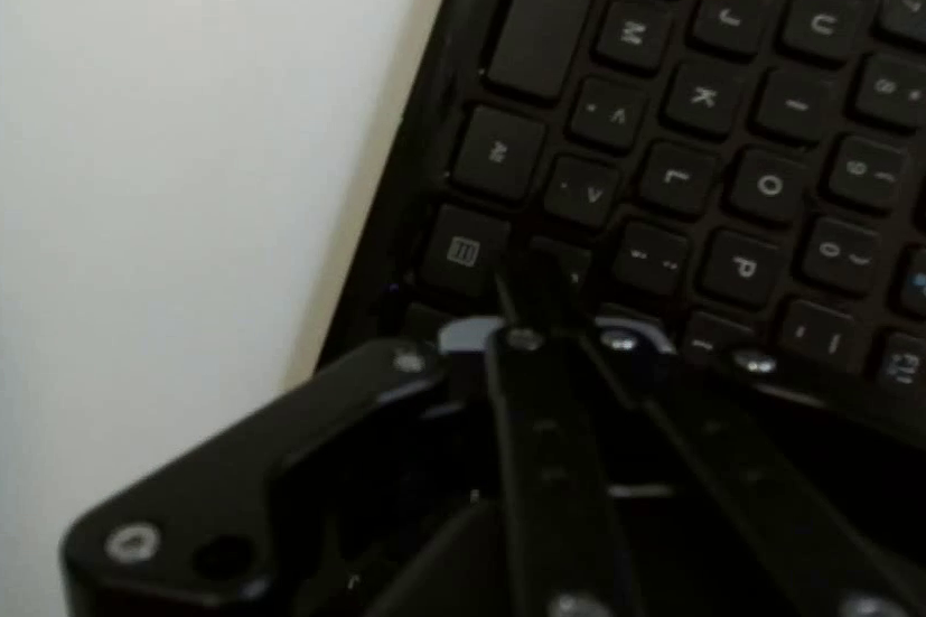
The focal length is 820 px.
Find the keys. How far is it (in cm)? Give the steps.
Pixel: (705, 97)
Edge pixels: (672, 87), (737, 108)
Span in pixels = sqrt((737 - 672)**2 + (108 - 87)**2) = 68 px
True span ~ 1.5 cm
Depth = focal length * true span / span in pixels = 820 * 1.5 / 68 = 18.1 cm
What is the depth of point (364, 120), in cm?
20.2
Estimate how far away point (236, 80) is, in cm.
20.2
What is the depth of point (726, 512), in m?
0.08
